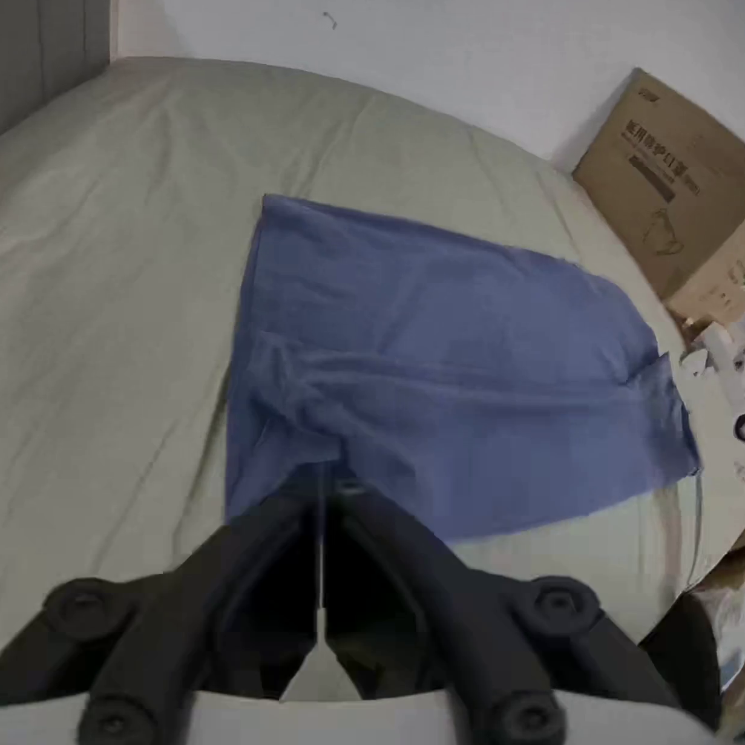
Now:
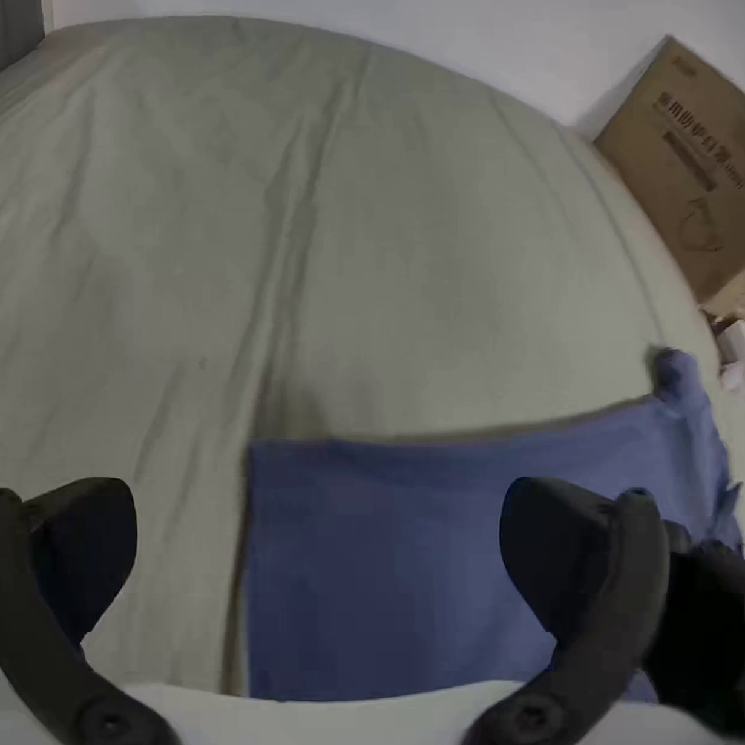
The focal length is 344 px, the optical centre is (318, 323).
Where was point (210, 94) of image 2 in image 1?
[250, 122]
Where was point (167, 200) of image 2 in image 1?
[225, 177]
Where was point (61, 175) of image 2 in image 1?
[153, 157]
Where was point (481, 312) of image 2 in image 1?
[417, 250]
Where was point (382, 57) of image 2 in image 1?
[378, 102]
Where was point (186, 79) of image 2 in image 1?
[232, 110]
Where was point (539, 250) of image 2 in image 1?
[475, 228]
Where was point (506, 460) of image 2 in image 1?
[427, 324]
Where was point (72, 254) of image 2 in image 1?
[166, 196]
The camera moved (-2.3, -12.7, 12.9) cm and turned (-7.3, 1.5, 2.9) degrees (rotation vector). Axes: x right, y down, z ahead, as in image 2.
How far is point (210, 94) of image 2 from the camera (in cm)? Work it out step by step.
In image 1: (250, 122)
Lens distortion: too large to triangulate
Estimated depth: about 31.2 cm
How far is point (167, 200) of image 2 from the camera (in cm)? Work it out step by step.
In image 1: (225, 177)
Lens distortion: too large to triangulate
Estimated depth: about 22.2 cm
